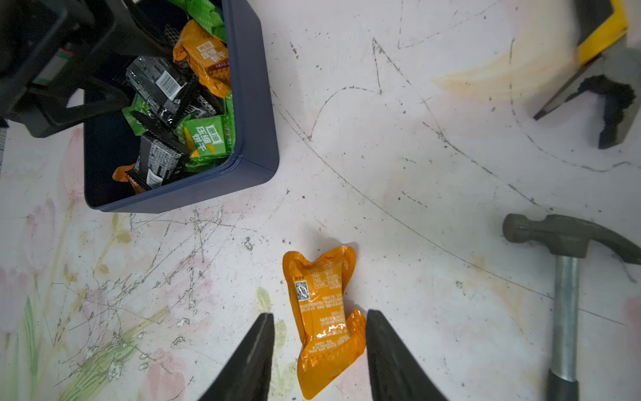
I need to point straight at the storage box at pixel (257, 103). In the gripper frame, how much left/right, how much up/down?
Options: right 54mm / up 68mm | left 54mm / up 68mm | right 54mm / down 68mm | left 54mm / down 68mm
left 54mm / up 68mm
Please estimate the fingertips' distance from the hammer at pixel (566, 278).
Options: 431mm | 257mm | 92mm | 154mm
154mm
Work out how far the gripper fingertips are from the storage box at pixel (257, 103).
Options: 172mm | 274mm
172mm
